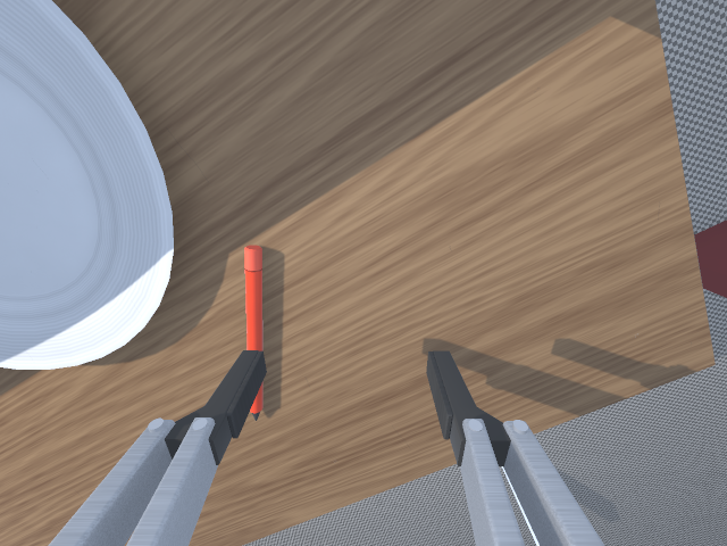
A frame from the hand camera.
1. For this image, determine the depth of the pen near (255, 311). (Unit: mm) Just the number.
194
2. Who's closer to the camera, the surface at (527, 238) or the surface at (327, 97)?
surface at (327, 97)
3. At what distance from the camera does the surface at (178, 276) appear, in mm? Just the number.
196
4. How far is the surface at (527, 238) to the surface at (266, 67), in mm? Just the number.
178
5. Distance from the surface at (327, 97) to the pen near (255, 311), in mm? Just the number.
134
